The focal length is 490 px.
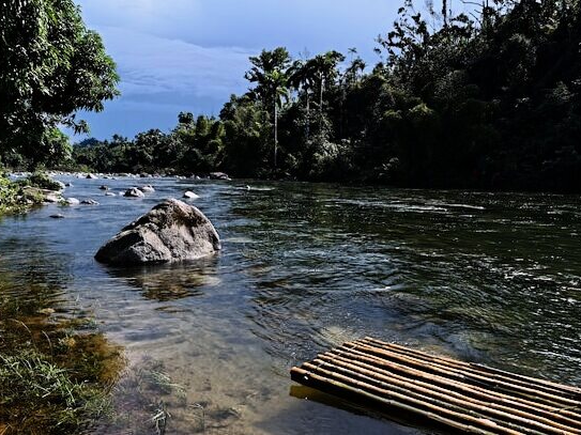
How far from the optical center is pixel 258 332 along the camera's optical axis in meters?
6.89

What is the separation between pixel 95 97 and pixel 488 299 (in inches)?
524

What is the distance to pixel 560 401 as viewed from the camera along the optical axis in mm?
4489

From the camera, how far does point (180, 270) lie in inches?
413

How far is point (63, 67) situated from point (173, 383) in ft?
40.7

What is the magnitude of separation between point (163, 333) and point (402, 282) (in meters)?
5.16

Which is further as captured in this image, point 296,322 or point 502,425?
point 296,322

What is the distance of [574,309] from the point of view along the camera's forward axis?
8.18 m

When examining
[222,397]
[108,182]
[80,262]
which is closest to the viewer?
[222,397]

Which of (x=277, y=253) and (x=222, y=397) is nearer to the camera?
(x=222, y=397)

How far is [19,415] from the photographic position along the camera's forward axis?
13.8 ft

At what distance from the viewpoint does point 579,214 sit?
72.4ft

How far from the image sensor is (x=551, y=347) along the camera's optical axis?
6511 millimetres

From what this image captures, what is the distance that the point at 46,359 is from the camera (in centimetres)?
541

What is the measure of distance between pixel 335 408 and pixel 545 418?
180cm

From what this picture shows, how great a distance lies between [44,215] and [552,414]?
67.4 ft

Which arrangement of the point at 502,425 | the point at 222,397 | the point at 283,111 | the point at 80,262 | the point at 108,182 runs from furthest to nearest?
1. the point at 283,111
2. the point at 108,182
3. the point at 80,262
4. the point at 222,397
5. the point at 502,425

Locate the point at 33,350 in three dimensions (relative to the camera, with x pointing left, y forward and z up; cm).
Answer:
(290, 549, -150)

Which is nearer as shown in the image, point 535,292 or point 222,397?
point 222,397

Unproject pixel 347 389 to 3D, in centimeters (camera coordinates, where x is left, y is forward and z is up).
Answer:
(-55, 473, -166)

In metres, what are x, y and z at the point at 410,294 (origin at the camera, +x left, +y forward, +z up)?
(-2.21, 9.08, -1.42)

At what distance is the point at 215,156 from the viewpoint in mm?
76714

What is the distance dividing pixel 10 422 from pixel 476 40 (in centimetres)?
6239
